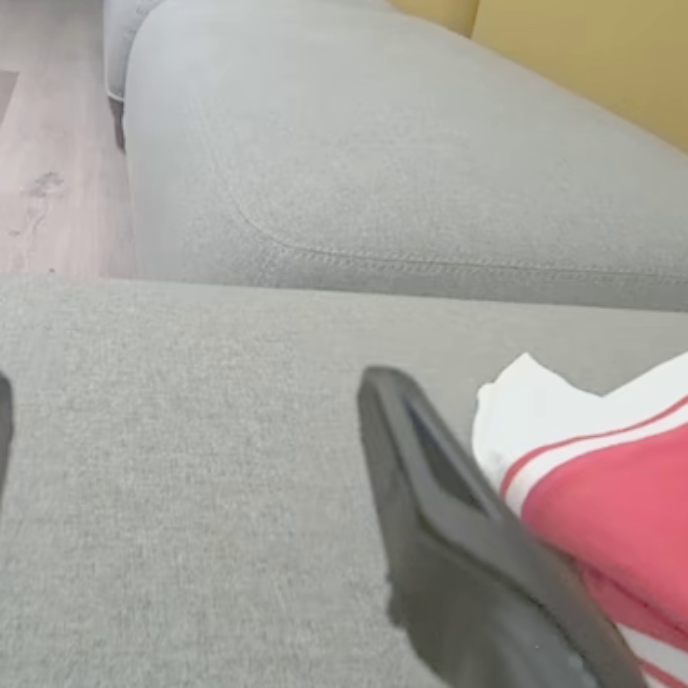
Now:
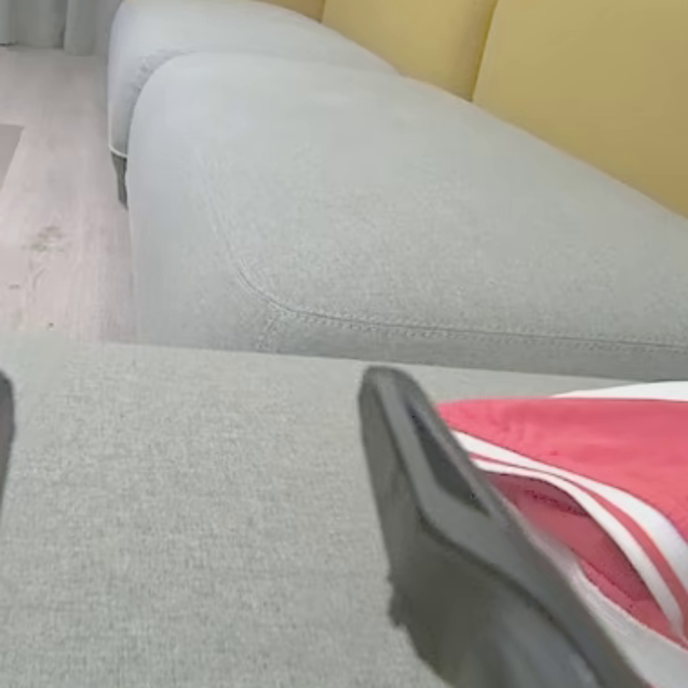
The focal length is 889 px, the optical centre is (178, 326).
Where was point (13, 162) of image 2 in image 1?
[9, 108]
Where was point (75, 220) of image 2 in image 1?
[73, 166]
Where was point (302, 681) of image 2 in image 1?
[298, 584]
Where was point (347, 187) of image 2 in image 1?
[344, 125]
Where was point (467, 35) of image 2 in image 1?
out of view
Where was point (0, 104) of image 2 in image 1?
out of view
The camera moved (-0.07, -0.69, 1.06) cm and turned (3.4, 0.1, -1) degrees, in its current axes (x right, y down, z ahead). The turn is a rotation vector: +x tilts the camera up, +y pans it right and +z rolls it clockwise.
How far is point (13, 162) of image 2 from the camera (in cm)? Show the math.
In image 1: (9, 108)
Lens distortion: small
Corrected for the turn = (9, 108) rotated by (-3.4, -0.1, 1) degrees = (13, 160)
Disparity in y = 160 - 162 = -2 px, too small to triangulate
Estimated depth ~ 202.0 cm
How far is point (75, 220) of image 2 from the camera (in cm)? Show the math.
In image 1: (73, 166)
Lens distortion: small
Corrected for the turn = (73, 166) rotated by (-3.4, -0.1, 1) degrees = (75, 218)
Disparity in y = 218 - 220 = -2 px, too small to triangulate
Estimated depth ~ 171.8 cm
